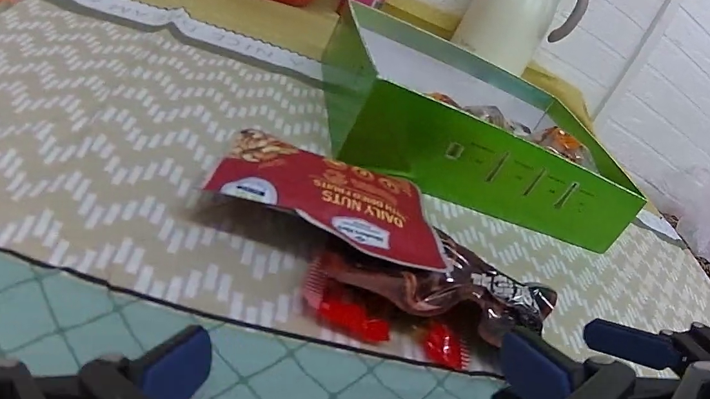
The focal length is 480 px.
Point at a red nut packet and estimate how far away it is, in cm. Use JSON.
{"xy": [376, 213], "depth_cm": 26.1}
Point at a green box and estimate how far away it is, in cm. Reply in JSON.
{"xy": [516, 192], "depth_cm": 35.9}
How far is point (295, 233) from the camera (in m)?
0.254
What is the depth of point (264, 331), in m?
0.198
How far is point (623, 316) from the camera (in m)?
0.352
